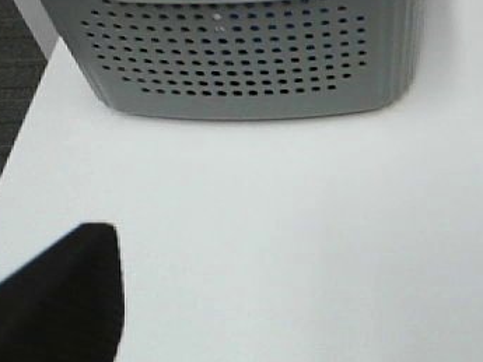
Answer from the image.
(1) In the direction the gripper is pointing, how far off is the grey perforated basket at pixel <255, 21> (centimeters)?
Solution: 28.2 centimeters.
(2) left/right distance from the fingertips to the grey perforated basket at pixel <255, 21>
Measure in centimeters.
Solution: Left 4.1 centimeters.
